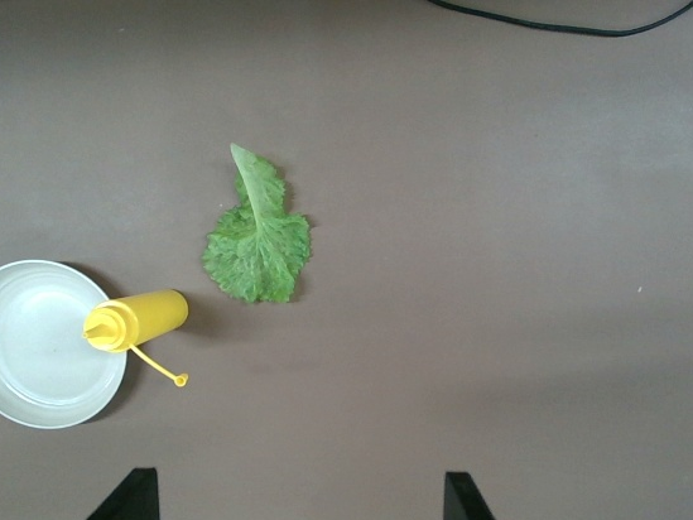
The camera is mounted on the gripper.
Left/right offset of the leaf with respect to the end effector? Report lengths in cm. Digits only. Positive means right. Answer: -7.5
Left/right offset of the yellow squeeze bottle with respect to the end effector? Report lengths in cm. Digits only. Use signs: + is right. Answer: -17.3
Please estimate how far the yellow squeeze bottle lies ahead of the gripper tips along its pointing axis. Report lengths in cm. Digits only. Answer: 25.9
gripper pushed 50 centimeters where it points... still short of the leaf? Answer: no
